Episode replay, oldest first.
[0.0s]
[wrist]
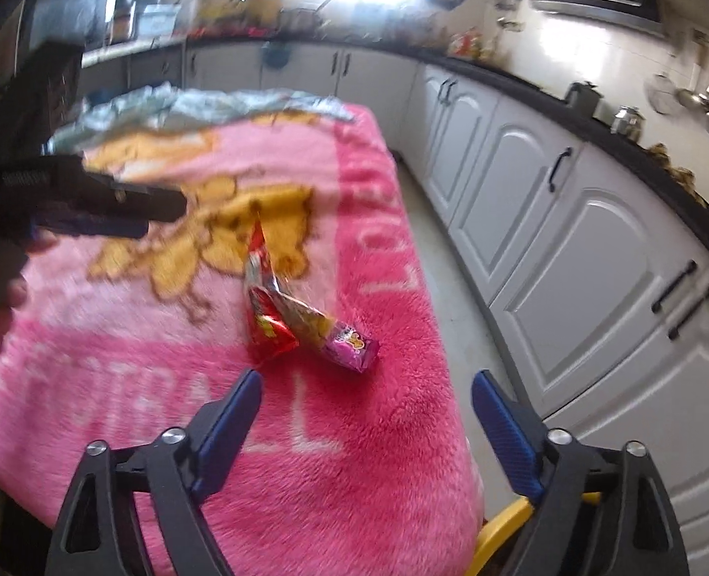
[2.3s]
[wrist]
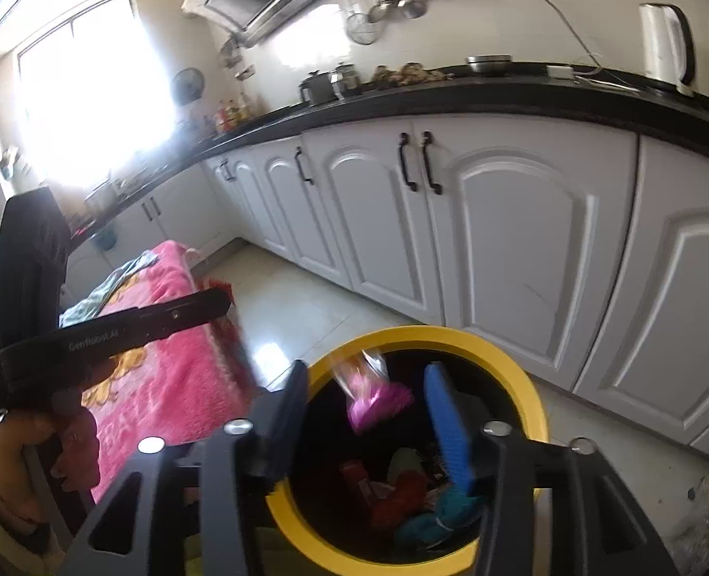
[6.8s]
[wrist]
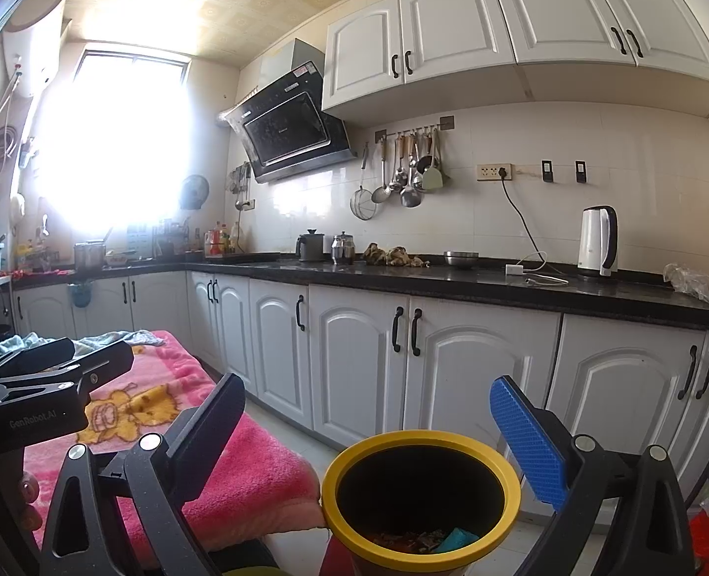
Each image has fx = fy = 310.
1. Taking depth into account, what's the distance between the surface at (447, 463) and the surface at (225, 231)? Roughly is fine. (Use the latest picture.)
approx. 2307 mm
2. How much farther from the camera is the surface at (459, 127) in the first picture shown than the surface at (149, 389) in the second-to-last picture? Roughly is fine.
728 mm
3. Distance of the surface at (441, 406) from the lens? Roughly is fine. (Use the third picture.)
approx. 771 mm
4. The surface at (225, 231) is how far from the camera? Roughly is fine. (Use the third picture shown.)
approx. 2263 mm
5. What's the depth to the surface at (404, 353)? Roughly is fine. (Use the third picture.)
approx. 834 mm
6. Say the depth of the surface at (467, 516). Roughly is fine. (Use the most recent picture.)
approx. 393 mm
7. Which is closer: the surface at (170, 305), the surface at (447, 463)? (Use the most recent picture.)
the surface at (447, 463)
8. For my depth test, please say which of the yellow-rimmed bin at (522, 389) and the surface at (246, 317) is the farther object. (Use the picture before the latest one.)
the surface at (246, 317)
